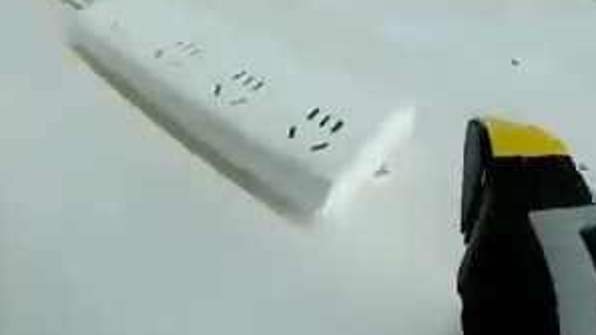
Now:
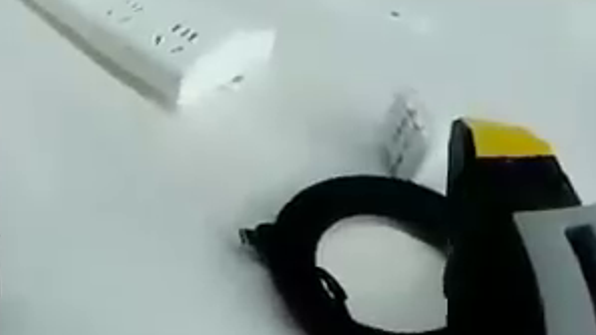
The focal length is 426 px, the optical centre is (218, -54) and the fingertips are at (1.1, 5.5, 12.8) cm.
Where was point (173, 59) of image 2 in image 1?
[314, 159]
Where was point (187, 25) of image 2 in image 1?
[326, 110]
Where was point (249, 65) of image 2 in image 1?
[391, 151]
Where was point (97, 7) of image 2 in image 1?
[199, 81]
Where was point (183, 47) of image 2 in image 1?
[327, 142]
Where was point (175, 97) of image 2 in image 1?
[316, 206]
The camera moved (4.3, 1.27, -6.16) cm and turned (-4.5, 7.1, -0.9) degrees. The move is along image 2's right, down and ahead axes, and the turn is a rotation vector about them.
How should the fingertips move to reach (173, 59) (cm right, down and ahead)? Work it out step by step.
Same point in image 1: (314, 159)
Lens distortion: too large to triangulate
Depth by eye ≈ 22.4 cm
Right of the camera ≈ -2.5 cm
Down from the camera ≈ 6.1 cm
From the fingertips = (right, down, depth) - fingertips = (-2.5, 6.1, 22.4) - (1.1, 5.5, 12.8) = (-3.6, 0.6, 9.6) cm
Between the fingers? no
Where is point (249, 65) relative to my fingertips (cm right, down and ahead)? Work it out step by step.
Same point in image 1: (391, 151)
Lens distortion: too large to triangulate
Depth by eye ≈ 26.8 cm
Right of the camera ≈ 2.0 cm
Down from the camera ≈ 7.7 cm
From the fingertips = (right, down, depth) - fingertips = (2.0, 7.7, 26.8) - (1.1, 5.5, 12.8) = (0.9, 2.2, 14.0) cm
Between the fingers? no
